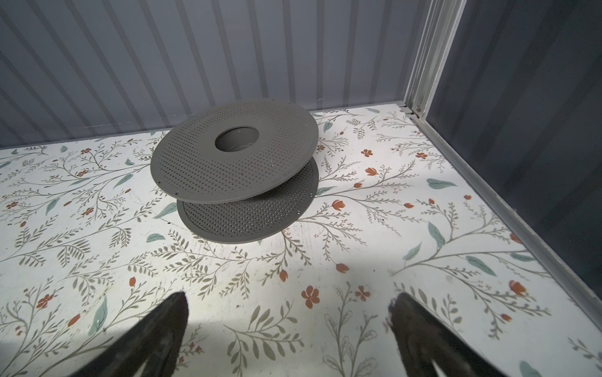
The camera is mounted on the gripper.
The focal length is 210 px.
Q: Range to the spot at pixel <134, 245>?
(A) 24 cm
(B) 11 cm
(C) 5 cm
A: (A) 24 cm
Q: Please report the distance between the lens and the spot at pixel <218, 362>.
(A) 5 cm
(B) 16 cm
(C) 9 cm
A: (B) 16 cm
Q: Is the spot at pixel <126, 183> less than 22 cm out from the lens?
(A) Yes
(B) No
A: (B) No
